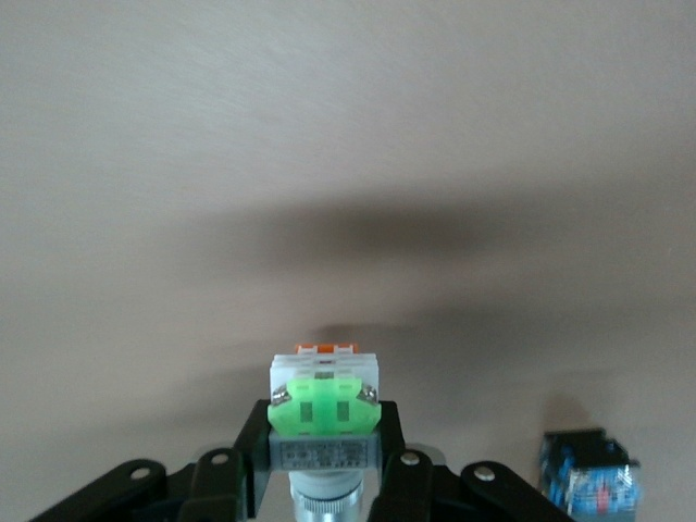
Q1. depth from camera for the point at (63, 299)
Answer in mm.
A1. 192 mm

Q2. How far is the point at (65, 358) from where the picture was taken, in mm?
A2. 200 mm

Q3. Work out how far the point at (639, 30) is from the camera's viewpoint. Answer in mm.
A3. 170 mm

